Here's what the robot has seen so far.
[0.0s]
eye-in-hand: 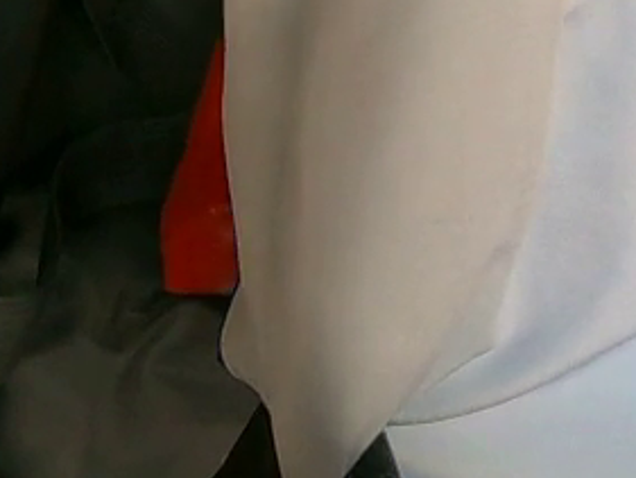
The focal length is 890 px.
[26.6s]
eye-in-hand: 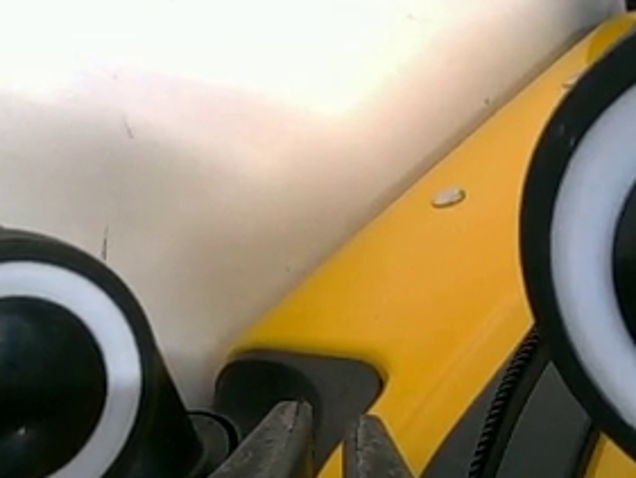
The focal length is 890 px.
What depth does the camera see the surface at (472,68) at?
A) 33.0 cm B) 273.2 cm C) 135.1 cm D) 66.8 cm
A
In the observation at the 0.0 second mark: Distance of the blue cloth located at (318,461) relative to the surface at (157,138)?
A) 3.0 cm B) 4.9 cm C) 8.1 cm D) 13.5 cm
D
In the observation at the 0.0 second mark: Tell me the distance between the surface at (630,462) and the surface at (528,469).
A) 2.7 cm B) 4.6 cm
A
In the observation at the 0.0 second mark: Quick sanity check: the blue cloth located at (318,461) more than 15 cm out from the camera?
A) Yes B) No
B
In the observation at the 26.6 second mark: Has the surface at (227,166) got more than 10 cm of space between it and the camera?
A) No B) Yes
B
